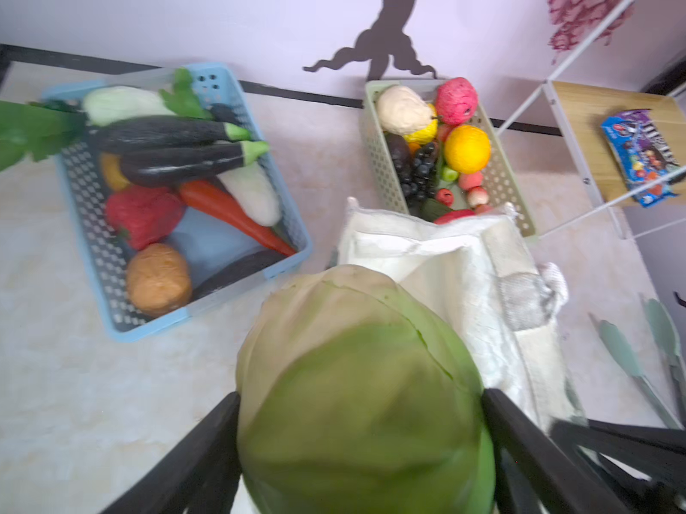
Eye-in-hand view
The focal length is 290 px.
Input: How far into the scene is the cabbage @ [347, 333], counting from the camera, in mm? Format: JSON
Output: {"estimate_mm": 79}
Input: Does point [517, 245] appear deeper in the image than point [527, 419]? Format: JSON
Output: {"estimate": true}
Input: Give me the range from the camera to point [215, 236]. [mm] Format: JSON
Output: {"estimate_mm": 409}
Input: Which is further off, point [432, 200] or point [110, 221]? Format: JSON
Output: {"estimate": "point [432, 200]"}
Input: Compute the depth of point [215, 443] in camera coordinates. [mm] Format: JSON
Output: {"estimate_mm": 77}
